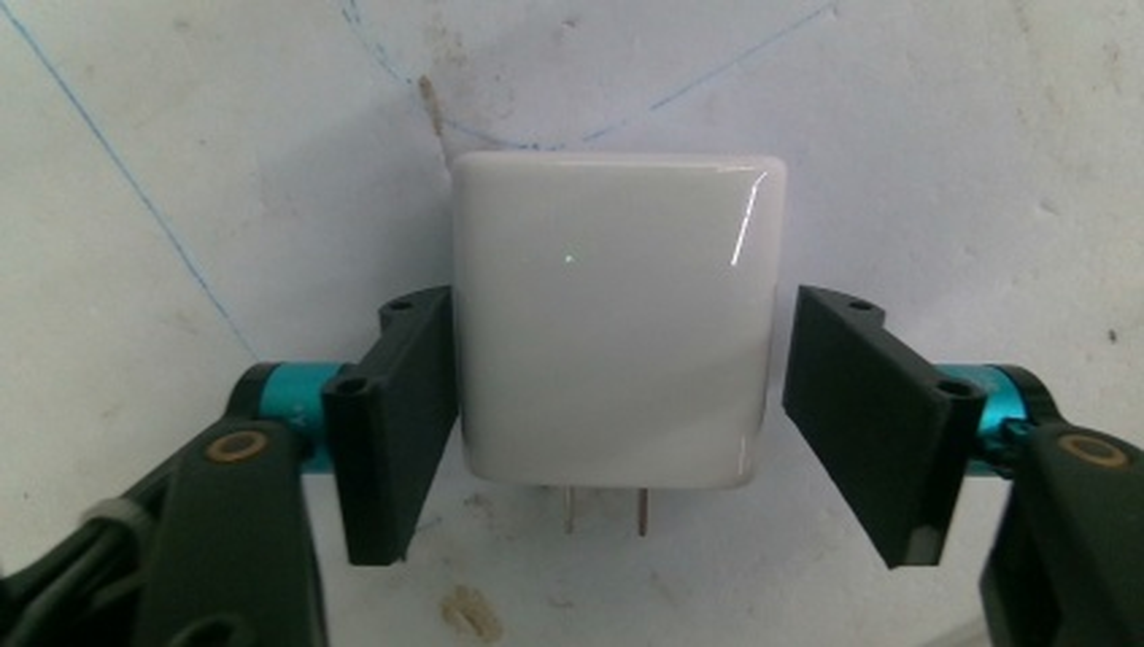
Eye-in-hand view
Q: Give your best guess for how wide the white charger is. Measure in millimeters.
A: The white charger: about 41 millimeters.
